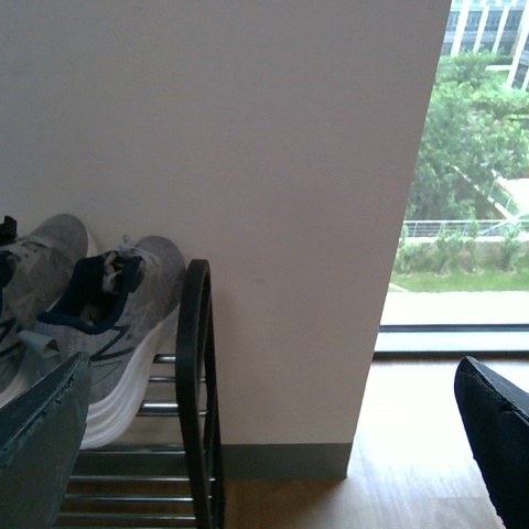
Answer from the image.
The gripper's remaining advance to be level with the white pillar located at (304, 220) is 407 mm.
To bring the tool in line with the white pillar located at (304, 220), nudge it right.
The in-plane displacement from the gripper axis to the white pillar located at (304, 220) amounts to 70 mm to the right and 142 mm down.
